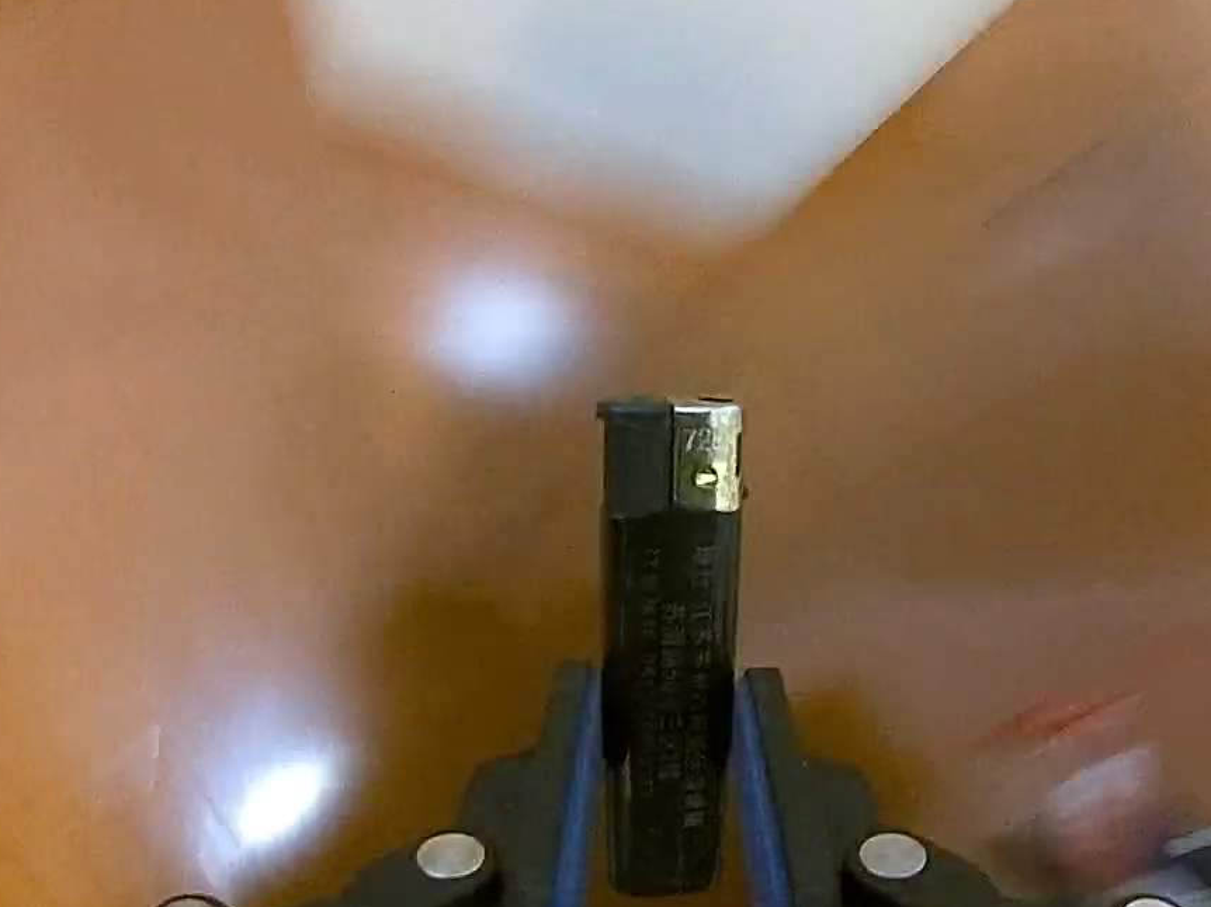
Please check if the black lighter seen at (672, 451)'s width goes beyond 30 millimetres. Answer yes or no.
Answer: No
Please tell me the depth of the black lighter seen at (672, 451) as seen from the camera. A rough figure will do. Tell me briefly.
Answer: The black lighter seen at (672, 451) appears at a camera distance of 4 inches.
